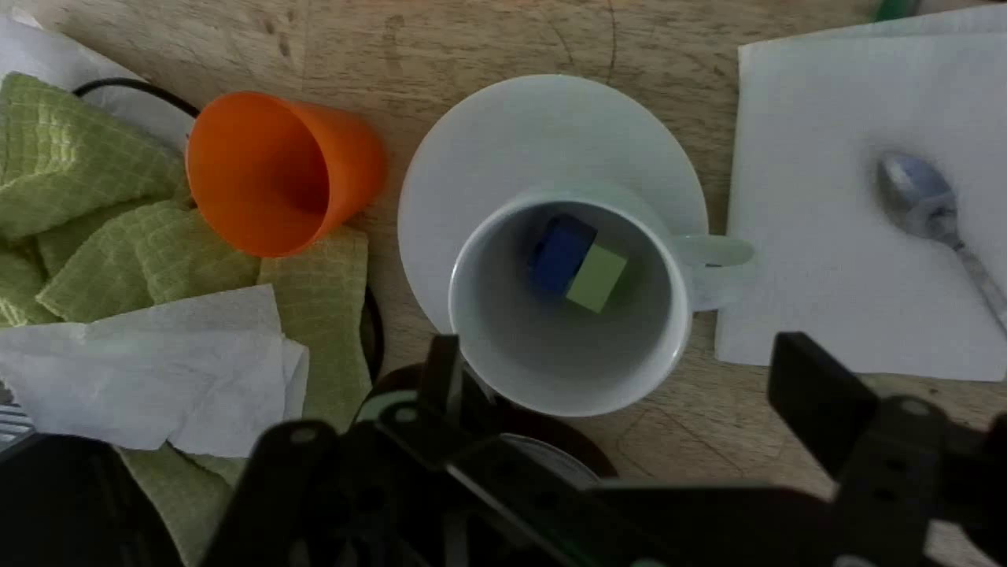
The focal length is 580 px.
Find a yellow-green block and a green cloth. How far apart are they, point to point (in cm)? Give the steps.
Yellow-green block: pixel (595, 278), depth ≈ 28.5 cm
Green cloth: pixel (94, 259), depth ≈ 33.0 cm
Offset across the image ≈ 28.0 cm
Depth offset = 33.0 - 28.5 = 4.5 cm
Straight-line distance = √(offset across the image² + depth offset²) = √(28.0² + 4.5²) = 28.4 cm
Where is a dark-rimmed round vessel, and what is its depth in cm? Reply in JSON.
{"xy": [578, 445], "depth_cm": 34.9}
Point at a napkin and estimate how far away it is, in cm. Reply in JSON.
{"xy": [819, 300], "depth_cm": 30.5}
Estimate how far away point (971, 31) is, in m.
0.253
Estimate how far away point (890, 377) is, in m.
0.312
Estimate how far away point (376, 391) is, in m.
0.267
